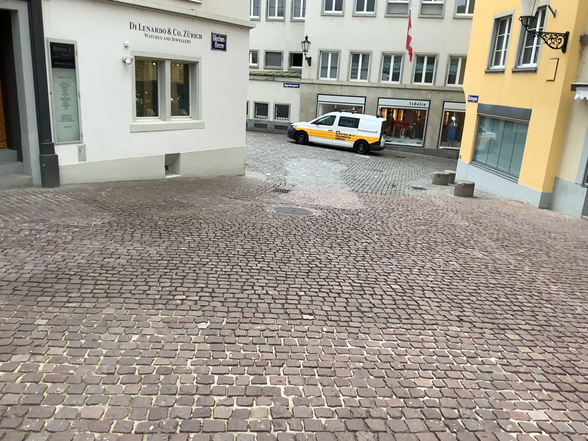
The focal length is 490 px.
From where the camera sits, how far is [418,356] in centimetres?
337

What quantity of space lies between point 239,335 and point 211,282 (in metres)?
1.13

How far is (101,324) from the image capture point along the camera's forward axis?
3.44 meters

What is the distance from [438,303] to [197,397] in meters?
2.69

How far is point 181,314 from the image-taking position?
12.2 ft

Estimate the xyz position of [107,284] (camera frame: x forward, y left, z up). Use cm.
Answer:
(422, 157, -55)

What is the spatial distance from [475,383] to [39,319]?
2.97m

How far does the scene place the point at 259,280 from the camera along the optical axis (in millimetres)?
4699

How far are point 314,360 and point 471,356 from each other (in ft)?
3.77

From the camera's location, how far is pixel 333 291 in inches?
180

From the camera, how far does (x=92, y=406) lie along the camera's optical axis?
2.49 m

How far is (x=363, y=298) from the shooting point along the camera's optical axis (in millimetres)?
4461

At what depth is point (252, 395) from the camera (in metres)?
2.71

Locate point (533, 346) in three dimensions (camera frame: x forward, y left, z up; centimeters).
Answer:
(373, -186, -96)

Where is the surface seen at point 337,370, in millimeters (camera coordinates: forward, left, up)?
(3076, -306, -940)

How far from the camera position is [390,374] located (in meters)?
3.07

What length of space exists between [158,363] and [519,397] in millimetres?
2195
